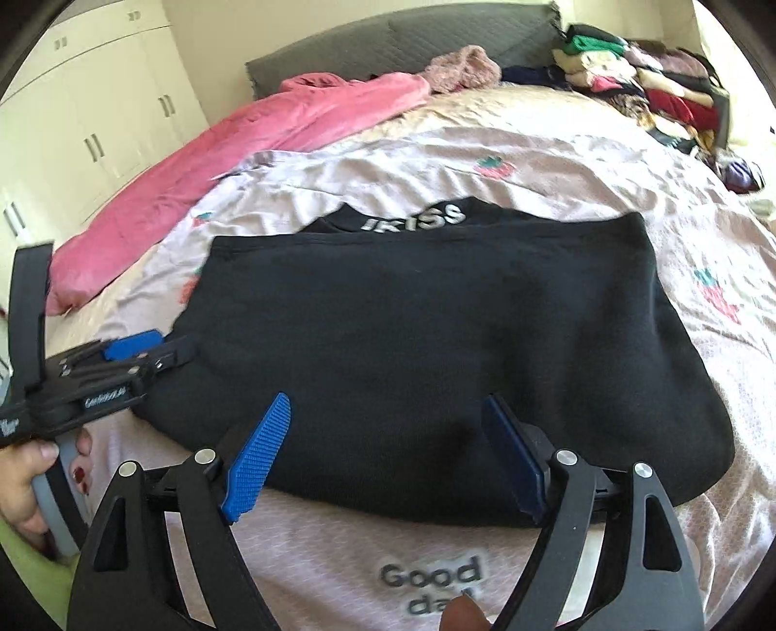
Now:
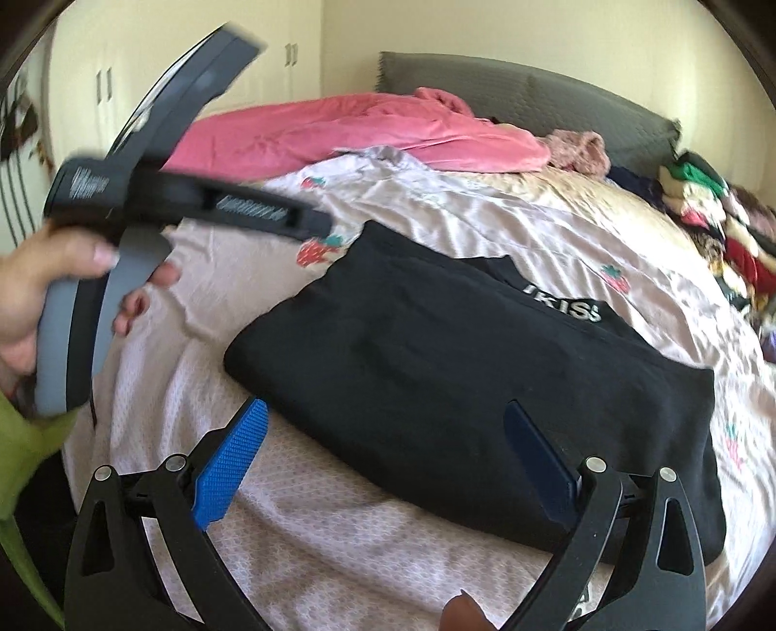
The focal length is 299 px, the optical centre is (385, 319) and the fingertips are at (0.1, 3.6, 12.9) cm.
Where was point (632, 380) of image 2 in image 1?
[502, 268]
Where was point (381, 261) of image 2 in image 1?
[225, 270]
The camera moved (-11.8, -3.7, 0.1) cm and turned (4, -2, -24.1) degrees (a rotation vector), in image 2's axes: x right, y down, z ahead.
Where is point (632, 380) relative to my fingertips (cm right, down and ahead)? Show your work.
Match in image 1: (502, 268)
Lens distortion: too large to triangulate
Depth by eye ≈ 19.3 cm
Right of the camera ≈ 21.8 cm
Down from the camera ≈ 5.4 cm
From the fingertips = (right, down, depth) - fingertips = (21.8, 5.4, 19.3) - (0.1, 3.6, 12.9) = (21.7, 1.8, 6.4) cm
Is that point where the fingertips would close? no
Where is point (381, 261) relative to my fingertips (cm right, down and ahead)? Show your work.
Match in image 1: (225, 270)
Lens distortion: too large to triangulate
Depth by eye ≈ 27.6 cm
Right of the camera = (x - centre x) * depth / focal length = (381 - 385) * 27.6 / 299 = -0.4 cm
Down from the camera = (y - centre y) * depth / focal length = (261 - 319) * 27.6 / 299 = -5.4 cm
From the fingertips = (right, down, depth) - fingertips = (-0.4, -5.4, 27.6) - (0.1, 3.6, 12.9) = (-0.5, -9.0, 14.7) cm
Is that point where the fingertips would close? no
